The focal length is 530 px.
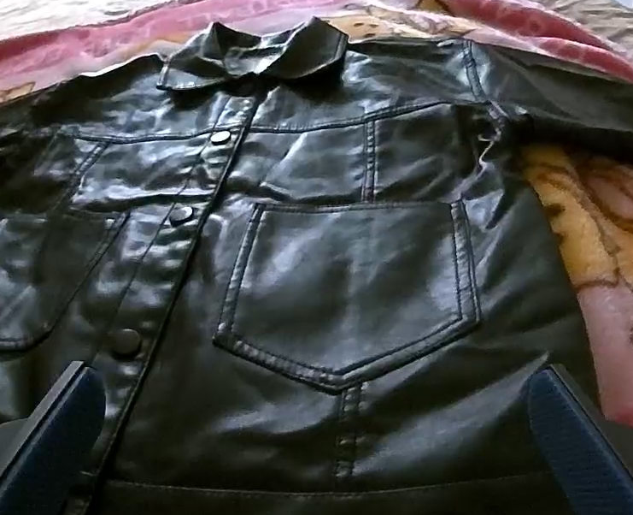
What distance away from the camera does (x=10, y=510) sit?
0.069 m

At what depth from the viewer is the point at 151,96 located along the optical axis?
491 mm

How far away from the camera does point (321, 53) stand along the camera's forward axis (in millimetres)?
484

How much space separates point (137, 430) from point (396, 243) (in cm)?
16.5

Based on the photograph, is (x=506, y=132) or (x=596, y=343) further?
(x=506, y=132)

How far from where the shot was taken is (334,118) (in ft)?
1.359

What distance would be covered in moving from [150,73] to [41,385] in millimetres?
396

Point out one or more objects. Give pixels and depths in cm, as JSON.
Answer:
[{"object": "black jacket", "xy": [322, 262], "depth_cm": 28.0}]

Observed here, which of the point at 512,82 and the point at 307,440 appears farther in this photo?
the point at 512,82

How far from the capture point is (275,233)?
0.307 meters

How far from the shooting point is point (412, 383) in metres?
0.206

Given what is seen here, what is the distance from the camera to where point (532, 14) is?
541 millimetres

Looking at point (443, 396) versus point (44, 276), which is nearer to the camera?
point (443, 396)

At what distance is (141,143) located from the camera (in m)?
0.422

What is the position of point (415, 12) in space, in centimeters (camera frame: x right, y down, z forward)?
(13.3, -32.5, 63.4)

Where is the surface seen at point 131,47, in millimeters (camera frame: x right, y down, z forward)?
(-254, -283, 640)

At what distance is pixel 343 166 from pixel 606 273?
190 millimetres

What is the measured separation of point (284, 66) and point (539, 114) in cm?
24.9
